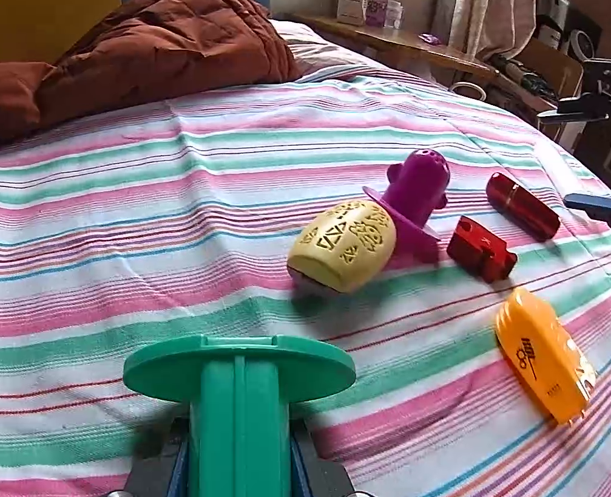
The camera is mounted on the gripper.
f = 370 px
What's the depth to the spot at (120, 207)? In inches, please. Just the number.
8.1
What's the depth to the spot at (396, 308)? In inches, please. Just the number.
7.0
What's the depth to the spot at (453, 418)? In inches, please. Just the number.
5.4
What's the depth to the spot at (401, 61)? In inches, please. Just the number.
33.8
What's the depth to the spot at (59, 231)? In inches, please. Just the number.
7.2
